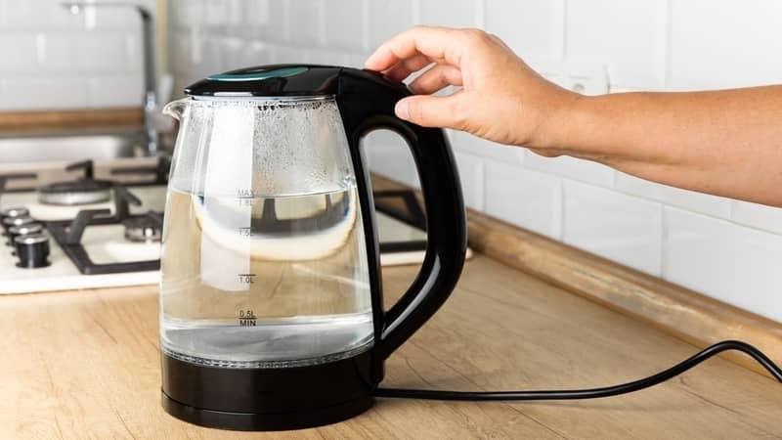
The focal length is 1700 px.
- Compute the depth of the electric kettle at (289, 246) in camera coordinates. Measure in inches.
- About 45.6 in.
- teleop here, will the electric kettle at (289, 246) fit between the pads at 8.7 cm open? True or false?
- False.
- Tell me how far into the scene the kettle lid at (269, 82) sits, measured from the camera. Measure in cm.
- About 115.8 cm from the camera.
